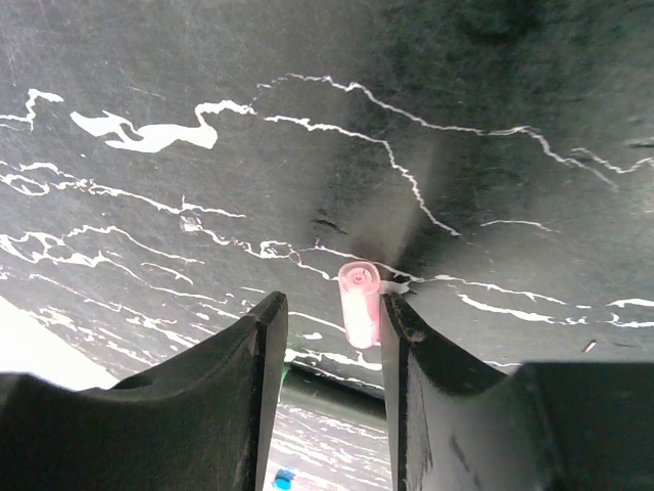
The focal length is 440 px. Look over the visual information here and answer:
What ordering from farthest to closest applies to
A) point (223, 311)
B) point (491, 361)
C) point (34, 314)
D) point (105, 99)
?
point (34, 314), point (223, 311), point (491, 361), point (105, 99)

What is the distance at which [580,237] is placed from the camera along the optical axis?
9.7 cm

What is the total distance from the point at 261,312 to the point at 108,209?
0.302 ft

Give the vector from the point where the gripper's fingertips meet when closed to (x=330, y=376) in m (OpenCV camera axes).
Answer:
(0.000, 0.050, 0.084)

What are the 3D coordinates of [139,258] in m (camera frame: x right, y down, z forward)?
(-0.085, 0.006, 0.206)

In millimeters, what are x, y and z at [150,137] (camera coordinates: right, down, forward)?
(-50, -31, 130)

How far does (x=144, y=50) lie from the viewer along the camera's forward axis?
4.14 inches

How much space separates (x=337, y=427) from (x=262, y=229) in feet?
0.712

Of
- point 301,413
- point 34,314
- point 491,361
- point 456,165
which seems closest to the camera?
point 456,165

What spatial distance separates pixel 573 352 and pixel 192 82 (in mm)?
132

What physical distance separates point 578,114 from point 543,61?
1.2 cm

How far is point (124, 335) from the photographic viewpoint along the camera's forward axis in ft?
1.094

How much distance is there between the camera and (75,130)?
14.3 centimetres

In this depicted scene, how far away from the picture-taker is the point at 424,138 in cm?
9.3

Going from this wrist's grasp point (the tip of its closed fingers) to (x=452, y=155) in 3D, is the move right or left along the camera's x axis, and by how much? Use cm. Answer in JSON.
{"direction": "right", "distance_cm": 2.5}

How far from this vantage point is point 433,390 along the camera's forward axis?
0.066 metres

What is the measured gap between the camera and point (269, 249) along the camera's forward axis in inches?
6.07

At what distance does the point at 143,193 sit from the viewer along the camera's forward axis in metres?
0.157

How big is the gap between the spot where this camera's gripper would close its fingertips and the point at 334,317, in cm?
3.0

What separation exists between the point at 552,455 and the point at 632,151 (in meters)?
0.068

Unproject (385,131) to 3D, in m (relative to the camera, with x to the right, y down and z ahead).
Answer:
(0.013, -0.025, 0.096)

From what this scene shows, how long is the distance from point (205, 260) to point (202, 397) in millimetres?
117

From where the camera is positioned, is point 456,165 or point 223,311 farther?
point 223,311

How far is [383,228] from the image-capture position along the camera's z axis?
12.2 centimetres

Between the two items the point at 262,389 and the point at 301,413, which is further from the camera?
the point at 301,413

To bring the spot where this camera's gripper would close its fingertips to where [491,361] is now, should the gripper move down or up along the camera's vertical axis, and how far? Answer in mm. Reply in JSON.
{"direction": "down", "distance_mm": 23}

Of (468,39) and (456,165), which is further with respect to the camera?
(456,165)
